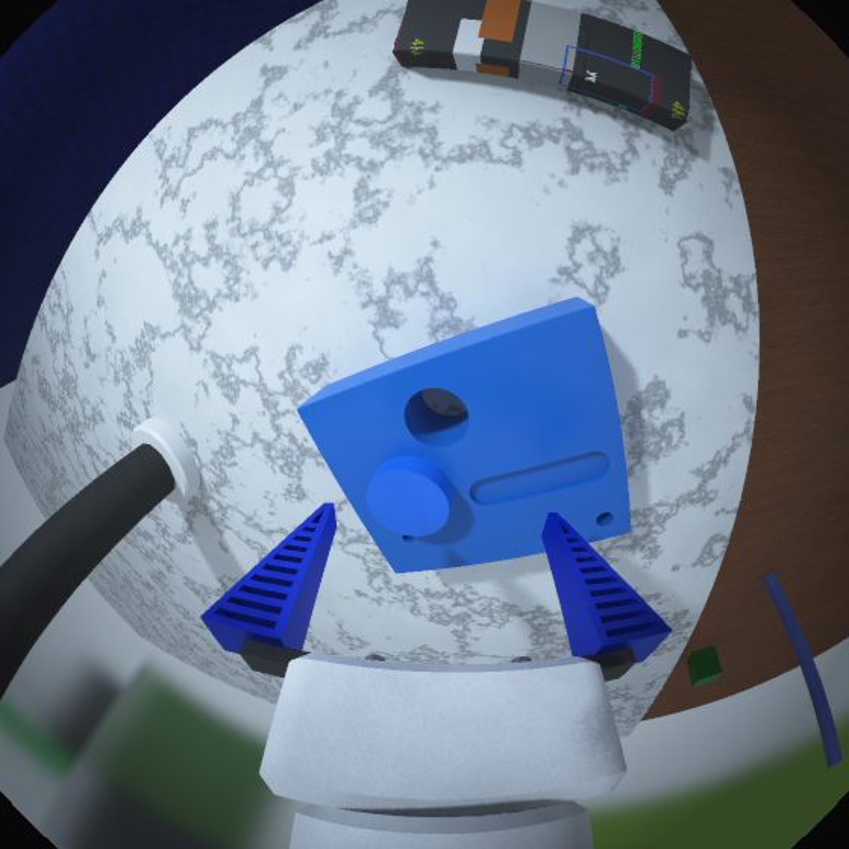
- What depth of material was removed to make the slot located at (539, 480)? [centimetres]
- 0.4 cm.
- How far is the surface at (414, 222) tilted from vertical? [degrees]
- 90°.
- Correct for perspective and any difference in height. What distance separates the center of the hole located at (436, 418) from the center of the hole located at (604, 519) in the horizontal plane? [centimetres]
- 10.6 cm.
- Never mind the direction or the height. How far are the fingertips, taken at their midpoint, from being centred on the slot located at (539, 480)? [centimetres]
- 4.2 cm.
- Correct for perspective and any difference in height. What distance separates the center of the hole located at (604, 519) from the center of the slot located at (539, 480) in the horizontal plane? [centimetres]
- 4.7 cm.
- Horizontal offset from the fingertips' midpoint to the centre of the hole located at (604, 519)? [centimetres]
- 8.7 cm.
